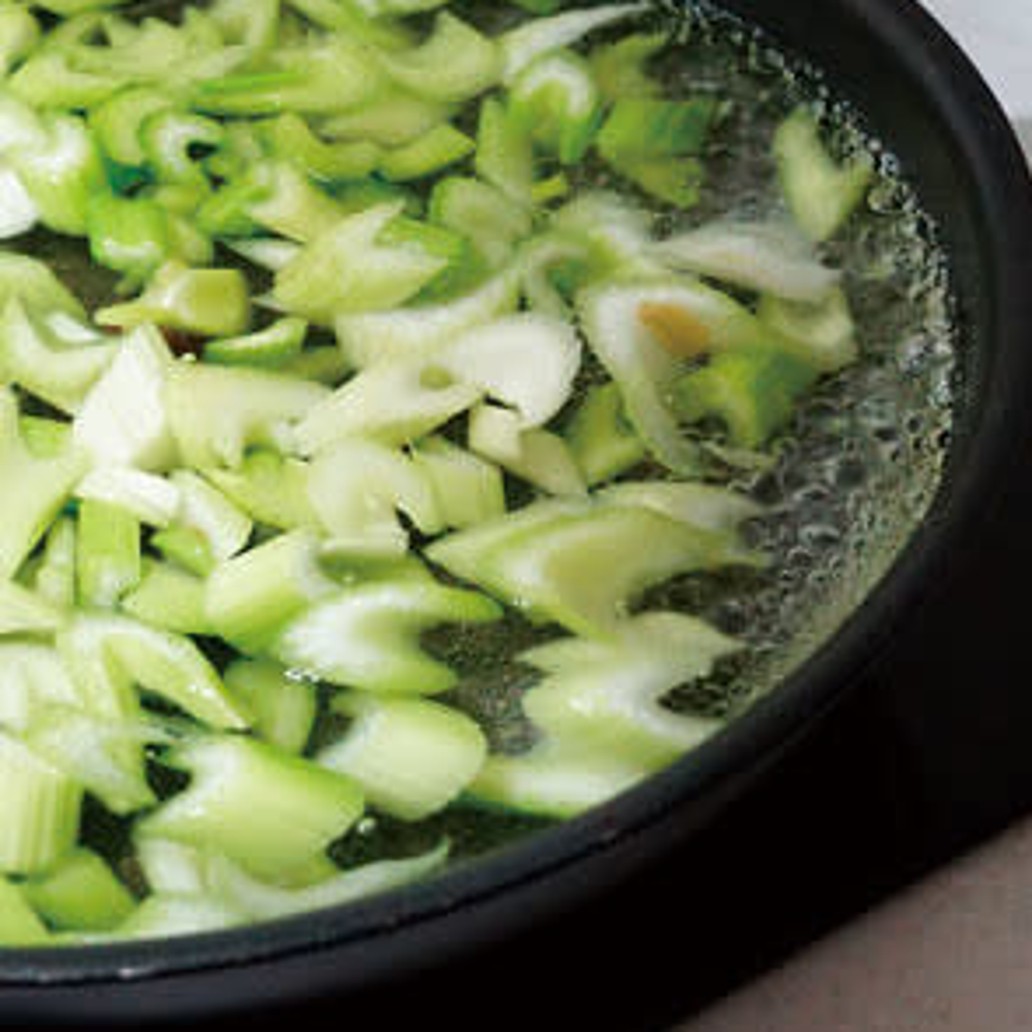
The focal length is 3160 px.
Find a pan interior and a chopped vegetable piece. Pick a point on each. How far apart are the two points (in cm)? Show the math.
Pan interior: pixel (799, 529), depth ≈ 51.9 cm
Chopped vegetable piece: pixel (379, 634), depth ≈ 50.5 cm
Gap in the image plane ≈ 7.1 cm
Depth gap = 51.9 - 50.5 = 1.4 cm
Straight-line distance = √(gap in the image plane² + depth gap²) = √(7.1² + 1.4²) = 7.2 cm
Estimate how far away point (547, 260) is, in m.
0.560
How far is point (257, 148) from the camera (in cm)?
59.8
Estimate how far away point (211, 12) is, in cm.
63.8
